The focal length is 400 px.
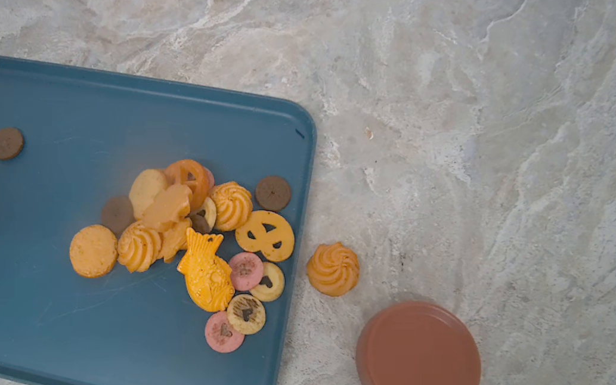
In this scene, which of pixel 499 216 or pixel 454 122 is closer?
pixel 499 216

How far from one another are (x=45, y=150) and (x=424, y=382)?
36.8 centimetres

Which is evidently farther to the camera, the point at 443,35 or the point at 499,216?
the point at 443,35

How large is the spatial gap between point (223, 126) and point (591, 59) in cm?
34.2

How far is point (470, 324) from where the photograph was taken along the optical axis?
0.332 m

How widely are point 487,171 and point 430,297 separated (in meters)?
0.120

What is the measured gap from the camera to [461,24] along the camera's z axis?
461 mm

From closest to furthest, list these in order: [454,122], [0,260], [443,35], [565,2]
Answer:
[0,260], [454,122], [443,35], [565,2]

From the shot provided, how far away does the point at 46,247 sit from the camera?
1.000ft

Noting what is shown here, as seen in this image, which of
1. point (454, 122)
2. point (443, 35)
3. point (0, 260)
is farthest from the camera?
point (443, 35)

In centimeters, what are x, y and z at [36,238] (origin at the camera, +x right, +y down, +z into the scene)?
(-23.3, 3.4, 30.7)

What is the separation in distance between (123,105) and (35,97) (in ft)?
0.289

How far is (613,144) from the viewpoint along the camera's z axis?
1.375ft

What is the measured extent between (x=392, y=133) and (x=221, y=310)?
0.705 feet

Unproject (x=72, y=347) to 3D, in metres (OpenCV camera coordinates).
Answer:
(-0.186, 0.113, 0.274)

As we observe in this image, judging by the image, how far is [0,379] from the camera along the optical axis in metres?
0.257

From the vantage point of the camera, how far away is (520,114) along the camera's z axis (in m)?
0.423

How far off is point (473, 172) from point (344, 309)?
0.532 ft

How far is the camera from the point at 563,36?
1.529 ft

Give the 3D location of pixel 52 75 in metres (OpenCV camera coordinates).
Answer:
(-0.252, -0.107, 0.380)

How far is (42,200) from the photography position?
32.3 cm

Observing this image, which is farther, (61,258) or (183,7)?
(183,7)

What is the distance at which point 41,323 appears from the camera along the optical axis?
0.910ft
